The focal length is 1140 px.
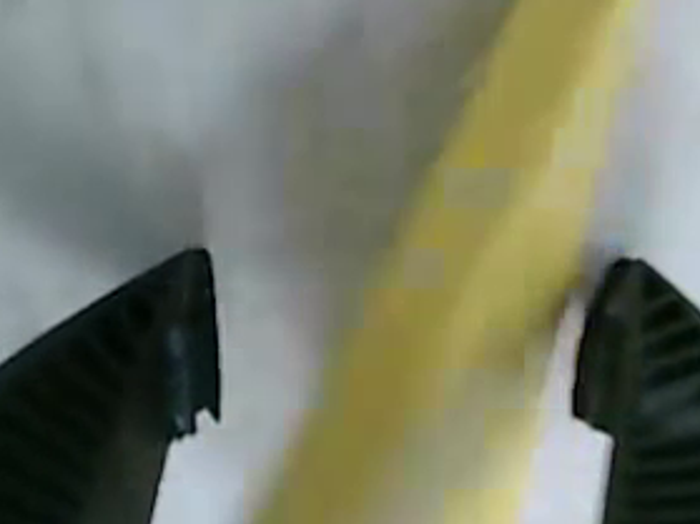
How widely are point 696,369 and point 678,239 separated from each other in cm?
2.5

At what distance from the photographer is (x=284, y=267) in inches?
5.16

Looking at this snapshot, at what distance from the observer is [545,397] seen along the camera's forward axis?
138mm

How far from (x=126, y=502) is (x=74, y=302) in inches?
1.29

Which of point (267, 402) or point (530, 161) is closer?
point (530, 161)

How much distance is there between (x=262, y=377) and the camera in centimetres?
13.9

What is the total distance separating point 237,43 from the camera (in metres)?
0.116

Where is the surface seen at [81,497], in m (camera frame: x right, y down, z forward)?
(-0.022, 0.019, 0.095)

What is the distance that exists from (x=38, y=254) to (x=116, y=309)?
0.018m

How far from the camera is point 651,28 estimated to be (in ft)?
0.389

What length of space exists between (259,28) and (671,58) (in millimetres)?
43

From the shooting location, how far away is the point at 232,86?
11.9 cm

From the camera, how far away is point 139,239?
0.128 metres

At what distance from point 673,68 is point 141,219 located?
0.194ft

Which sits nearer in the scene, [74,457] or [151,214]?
[74,457]

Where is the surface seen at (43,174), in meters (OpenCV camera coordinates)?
(-0.034, -0.009, 0.123)

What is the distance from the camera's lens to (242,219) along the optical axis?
0.127 meters

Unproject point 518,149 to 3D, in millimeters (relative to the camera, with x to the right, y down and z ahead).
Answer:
(16, -11, 113)

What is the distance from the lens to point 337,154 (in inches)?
4.88

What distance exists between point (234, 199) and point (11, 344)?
0.033 metres

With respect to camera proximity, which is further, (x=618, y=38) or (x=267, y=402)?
(x=267, y=402)
